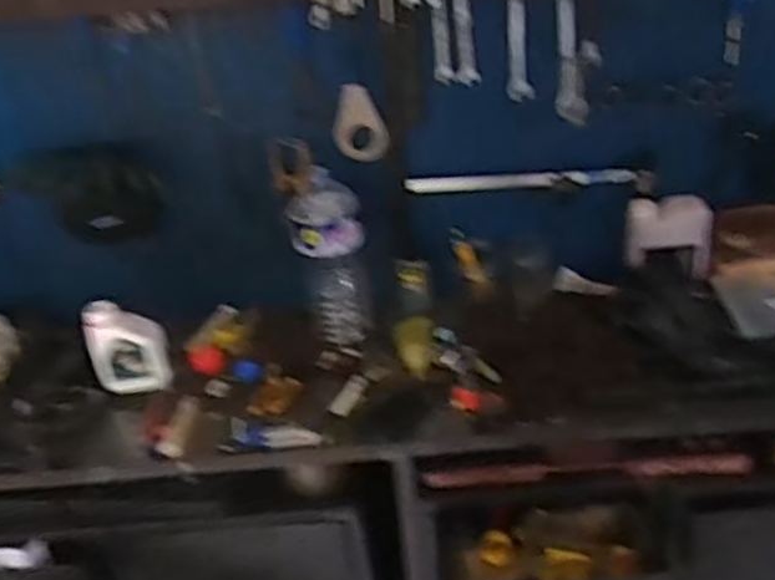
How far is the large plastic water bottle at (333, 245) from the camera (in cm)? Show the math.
Opposite edges: (312, 166), (354, 346)
True span ≈ 30.1 cm
Span in pixels = √((354 − 312)² + (346 − 166)²) = 185 px
Focal length ≈ 840 px
Depth = focal length × true span ÷ span in pixels = 840 × 30.1 ÷ 185 = 136.7 cm
